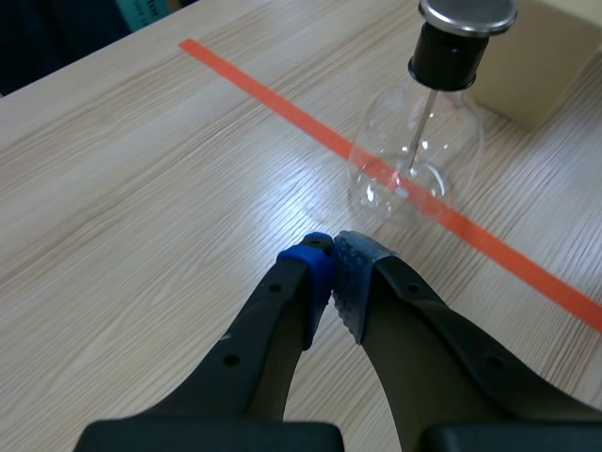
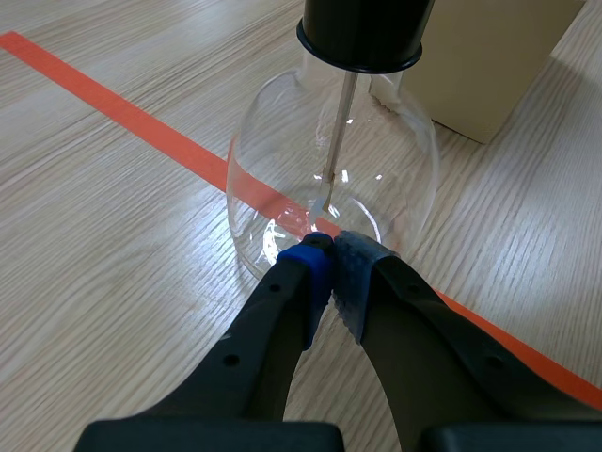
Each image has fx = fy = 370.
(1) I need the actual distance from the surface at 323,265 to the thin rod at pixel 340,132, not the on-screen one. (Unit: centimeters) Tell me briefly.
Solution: I'd say 4.5 cm.
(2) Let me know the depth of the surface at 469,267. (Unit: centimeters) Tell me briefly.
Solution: The depth is 20.8 cm.
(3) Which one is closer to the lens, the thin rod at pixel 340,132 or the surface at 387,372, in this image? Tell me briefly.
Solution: The surface at 387,372 is nearer.
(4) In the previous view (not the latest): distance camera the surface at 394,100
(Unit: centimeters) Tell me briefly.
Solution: I'd say 23.8 cm.
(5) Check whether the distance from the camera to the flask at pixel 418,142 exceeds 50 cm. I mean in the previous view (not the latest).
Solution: no
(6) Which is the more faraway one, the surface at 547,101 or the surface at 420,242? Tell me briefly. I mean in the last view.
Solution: The surface at 547,101 is further.
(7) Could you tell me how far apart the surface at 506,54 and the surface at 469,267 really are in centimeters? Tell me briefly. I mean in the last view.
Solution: Best guess: 13.1 cm.
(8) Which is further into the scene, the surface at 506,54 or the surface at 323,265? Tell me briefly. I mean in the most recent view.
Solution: I'd go with the surface at 506,54.
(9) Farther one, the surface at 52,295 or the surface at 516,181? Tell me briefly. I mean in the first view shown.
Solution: The more distant is the surface at 516,181.
